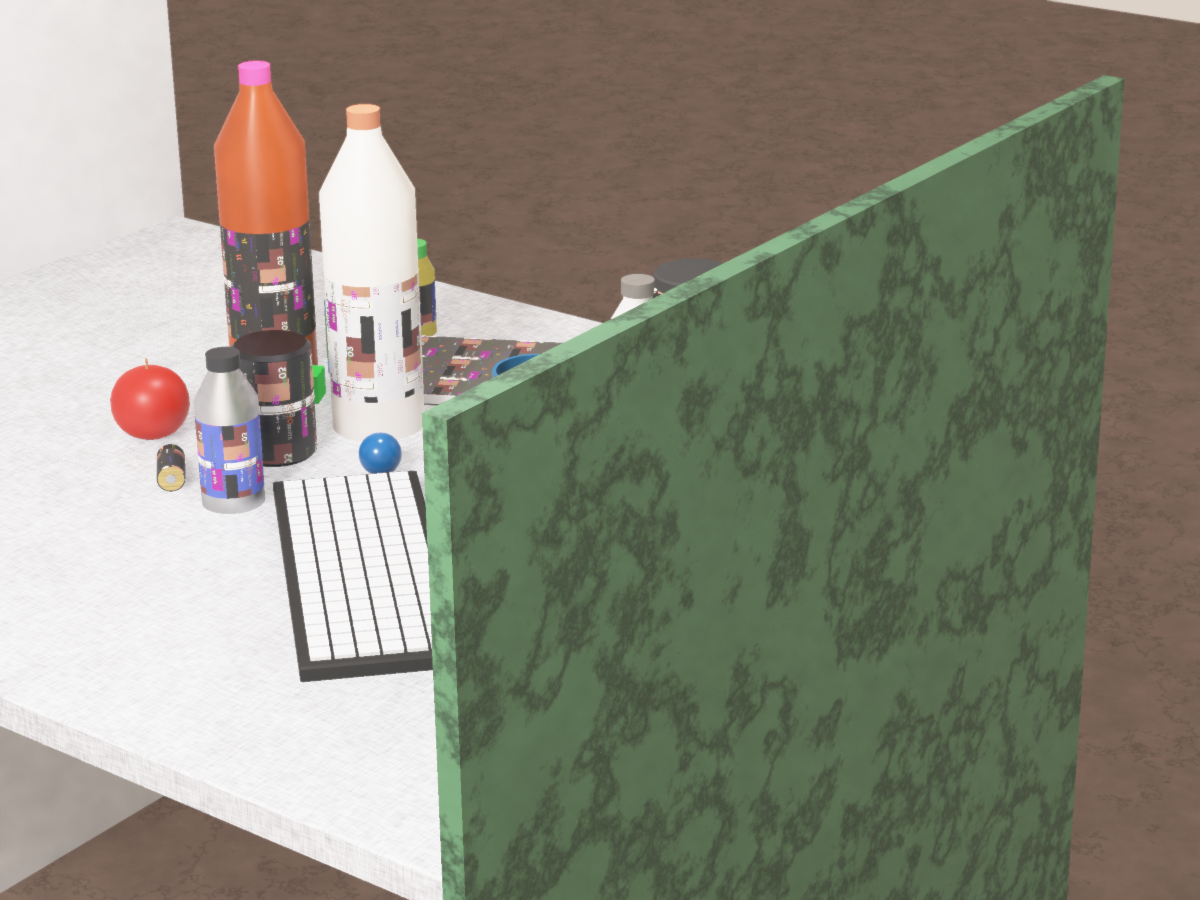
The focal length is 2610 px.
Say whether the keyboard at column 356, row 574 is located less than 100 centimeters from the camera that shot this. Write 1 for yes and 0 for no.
0
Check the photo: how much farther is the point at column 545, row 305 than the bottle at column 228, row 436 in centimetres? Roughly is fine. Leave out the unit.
262
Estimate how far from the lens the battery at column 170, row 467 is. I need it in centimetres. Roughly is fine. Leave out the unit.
235
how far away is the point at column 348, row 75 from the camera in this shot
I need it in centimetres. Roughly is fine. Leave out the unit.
639
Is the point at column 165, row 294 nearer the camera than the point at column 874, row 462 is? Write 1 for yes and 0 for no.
0
